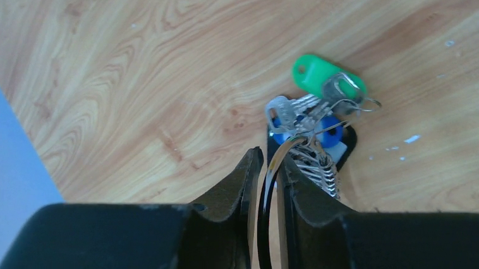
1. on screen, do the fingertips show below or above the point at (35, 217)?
In the image, the fingertips are above the point at (35, 217).
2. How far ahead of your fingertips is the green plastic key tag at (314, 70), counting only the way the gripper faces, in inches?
About 1.9 in.
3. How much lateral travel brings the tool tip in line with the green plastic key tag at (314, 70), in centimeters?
It comes to 2.8 cm right.
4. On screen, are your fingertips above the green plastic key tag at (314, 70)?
No.
